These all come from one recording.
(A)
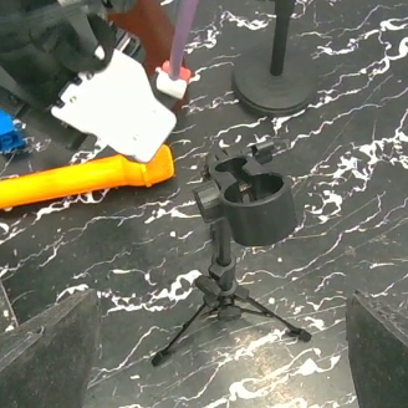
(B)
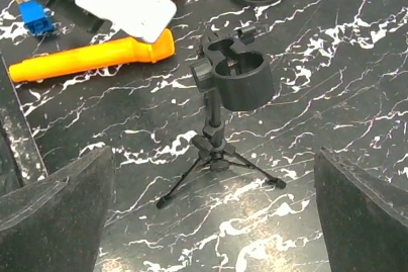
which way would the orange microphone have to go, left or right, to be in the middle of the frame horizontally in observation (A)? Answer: right
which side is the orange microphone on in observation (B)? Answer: left
